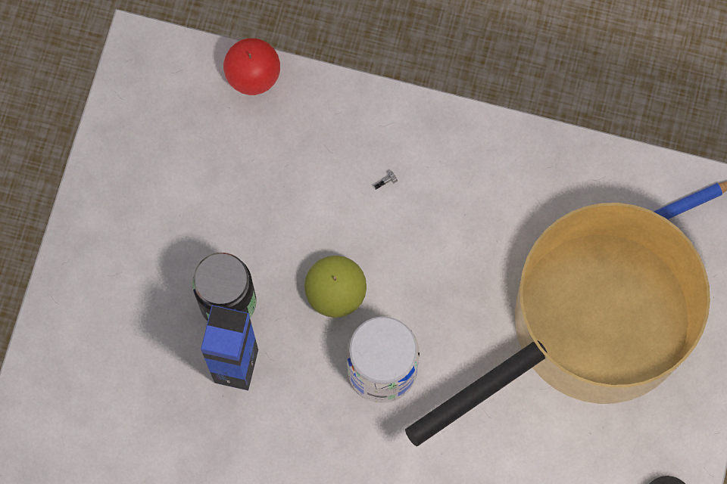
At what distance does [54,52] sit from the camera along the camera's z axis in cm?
312.3

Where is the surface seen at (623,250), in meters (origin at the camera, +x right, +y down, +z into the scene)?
(0.290, 0.010, 2.211)

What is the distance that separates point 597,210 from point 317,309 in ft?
1.05

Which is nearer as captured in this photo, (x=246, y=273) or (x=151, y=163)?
(x=246, y=273)

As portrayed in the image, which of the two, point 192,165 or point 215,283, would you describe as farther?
point 192,165

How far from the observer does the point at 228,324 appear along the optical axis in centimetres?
200.1

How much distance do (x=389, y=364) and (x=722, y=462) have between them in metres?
0.39

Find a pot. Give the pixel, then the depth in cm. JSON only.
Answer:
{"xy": [597, 311], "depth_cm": 219.3}

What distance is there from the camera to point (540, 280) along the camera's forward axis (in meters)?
2.20

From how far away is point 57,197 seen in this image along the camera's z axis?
2231 millimetres

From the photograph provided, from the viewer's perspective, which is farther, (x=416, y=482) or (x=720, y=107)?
(x=720, y=107)

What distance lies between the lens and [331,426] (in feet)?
7.11

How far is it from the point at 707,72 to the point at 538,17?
0.28 meters

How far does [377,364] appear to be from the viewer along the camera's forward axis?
206.8cm

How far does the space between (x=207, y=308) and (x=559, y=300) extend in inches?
15.46

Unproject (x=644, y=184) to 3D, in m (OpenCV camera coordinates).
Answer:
(0.317, -0.065, 2.234)

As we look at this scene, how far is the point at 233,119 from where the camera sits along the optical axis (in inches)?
88.74

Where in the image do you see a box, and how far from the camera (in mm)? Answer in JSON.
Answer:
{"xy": [229, 347], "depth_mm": 1995}

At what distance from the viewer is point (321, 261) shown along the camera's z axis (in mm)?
2161
